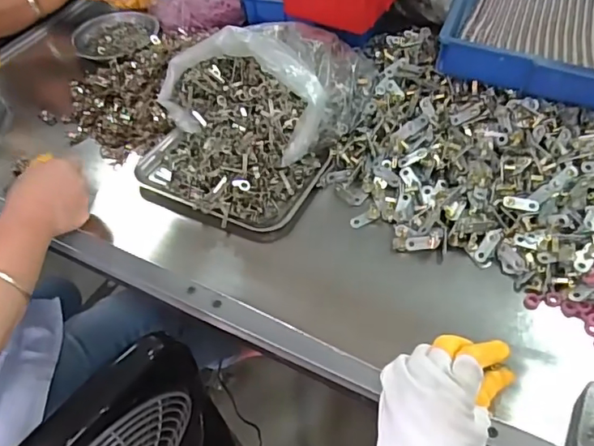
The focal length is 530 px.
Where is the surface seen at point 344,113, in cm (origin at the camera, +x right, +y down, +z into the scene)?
(5.5, -12.9, 62.6)

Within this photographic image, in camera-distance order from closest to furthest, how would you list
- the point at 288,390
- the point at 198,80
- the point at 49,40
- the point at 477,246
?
the point at 477,246 < the point at 198,80 < the point at 49,40 < the point at 288,390

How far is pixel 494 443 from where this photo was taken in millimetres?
402

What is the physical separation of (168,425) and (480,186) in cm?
41.6

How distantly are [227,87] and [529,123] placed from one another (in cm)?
36.6

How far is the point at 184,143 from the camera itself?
2.113 ft

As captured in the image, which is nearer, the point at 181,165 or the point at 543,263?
the point at 543,263

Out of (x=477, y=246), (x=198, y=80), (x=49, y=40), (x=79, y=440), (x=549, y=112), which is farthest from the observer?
(x=49, y=40)

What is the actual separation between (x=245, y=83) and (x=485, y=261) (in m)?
0.375

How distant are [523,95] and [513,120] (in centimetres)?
4.1

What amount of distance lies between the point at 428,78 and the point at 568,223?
244 mm

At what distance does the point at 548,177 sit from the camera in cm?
53.2

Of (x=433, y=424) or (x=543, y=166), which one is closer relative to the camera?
(x=433, y=424)

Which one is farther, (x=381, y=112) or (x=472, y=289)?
(x=381, y=112)

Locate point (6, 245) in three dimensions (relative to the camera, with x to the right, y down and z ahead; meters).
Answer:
(-0.257, 0.020, 0.473)

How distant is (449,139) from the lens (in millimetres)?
587

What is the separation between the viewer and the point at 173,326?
0.767 metres

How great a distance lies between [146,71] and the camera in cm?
72.3

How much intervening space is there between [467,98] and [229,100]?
292 mm

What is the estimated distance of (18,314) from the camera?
459 mm

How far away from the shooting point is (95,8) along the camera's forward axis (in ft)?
3.187

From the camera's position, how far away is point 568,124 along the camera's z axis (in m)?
0.563

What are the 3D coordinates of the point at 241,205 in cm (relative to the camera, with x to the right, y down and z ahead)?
(-6.0, -1.9, 56.9)
